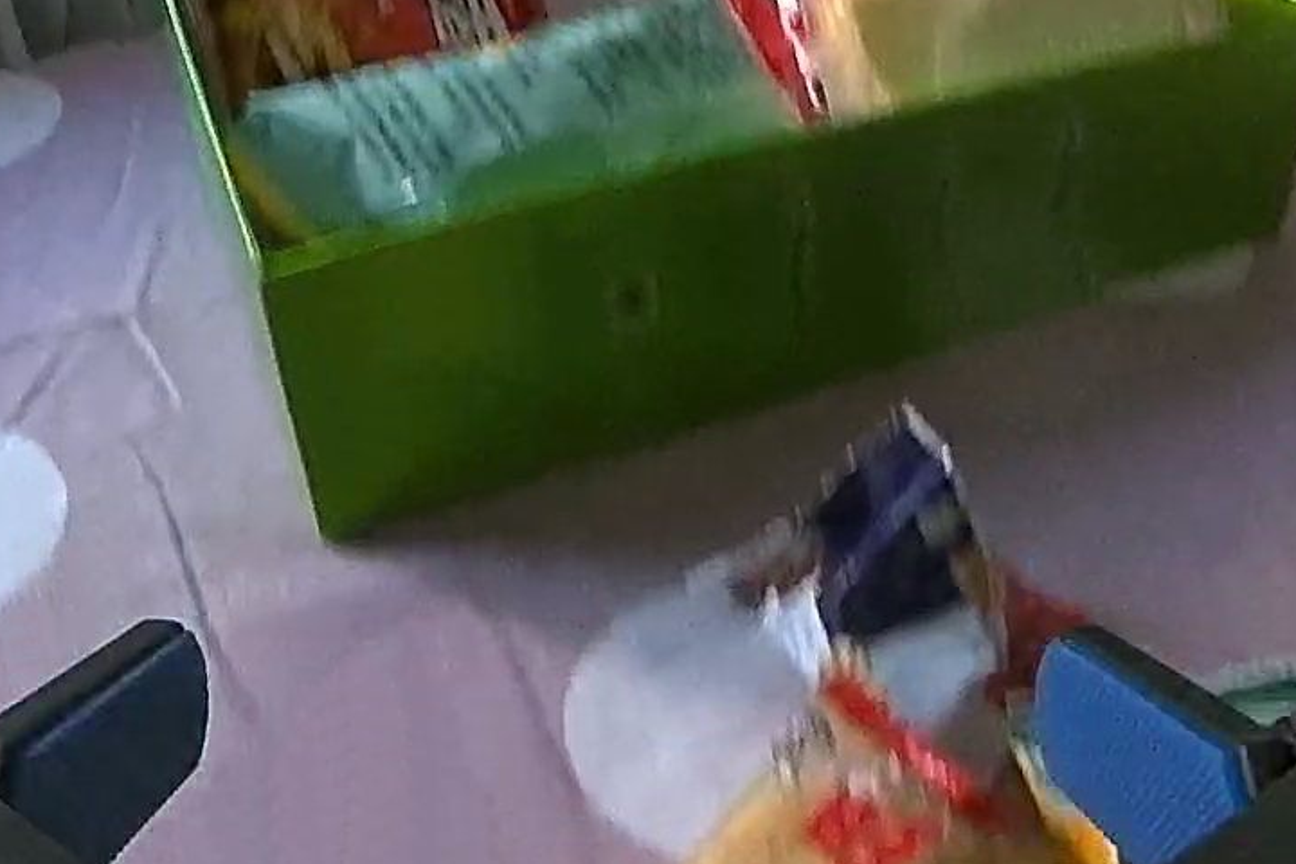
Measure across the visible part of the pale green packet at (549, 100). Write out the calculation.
Physical span ≈ 12.3 cm
Edge pixels: (238, 176), (754, 51)
Span in pixels = sqrt((754 - 238)^2 + (176 - 51)^2) = 531 px
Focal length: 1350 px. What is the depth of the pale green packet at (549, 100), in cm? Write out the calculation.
Distance from the camera = focal length * physical span / span in pixels = 1350 * 12.3 / 531 = 31.3 cm
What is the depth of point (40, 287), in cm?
34.8
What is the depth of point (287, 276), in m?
0.232
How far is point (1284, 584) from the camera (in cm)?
24.9
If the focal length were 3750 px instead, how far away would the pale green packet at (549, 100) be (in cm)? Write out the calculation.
Distance from the camera = focal length * physical span / span in pixels = 3750 * 12.3 / 531 = 86.9 cm
